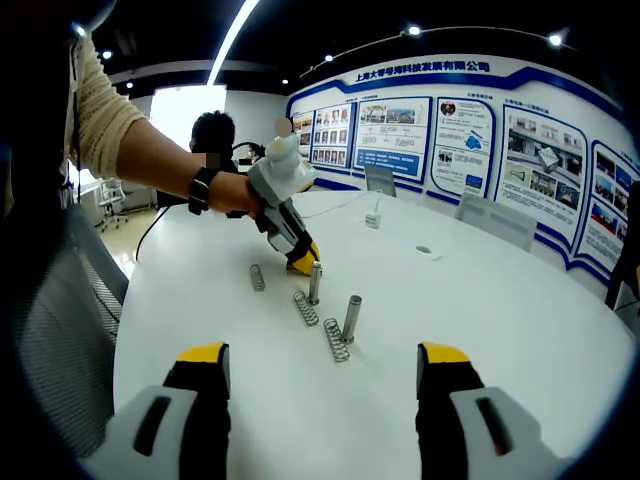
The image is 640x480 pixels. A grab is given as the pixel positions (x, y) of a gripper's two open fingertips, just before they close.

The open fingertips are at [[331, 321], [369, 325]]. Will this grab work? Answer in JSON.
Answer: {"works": true}

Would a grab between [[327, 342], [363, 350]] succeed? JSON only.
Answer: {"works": false, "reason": "misses"}

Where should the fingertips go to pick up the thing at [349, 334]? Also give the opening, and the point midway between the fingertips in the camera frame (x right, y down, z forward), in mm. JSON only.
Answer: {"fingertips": [[332, 325], [366, 332]], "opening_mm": 34, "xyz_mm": [24, 79, 192]}

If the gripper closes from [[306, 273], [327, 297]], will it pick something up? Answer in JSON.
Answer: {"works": true}

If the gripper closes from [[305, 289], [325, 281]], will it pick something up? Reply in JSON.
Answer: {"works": true}

